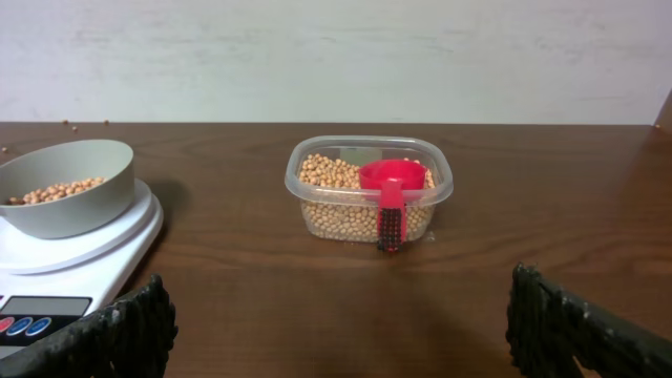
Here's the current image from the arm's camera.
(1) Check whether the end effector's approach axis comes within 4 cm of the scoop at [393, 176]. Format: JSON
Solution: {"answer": false}
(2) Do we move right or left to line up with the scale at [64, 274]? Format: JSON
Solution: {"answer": "left"}
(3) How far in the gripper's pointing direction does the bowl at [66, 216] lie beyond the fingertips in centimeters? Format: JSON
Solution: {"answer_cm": 16.7}
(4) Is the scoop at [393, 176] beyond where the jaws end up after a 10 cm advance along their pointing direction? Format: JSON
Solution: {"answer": true}
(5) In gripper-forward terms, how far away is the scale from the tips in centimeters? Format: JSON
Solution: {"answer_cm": 15.5}
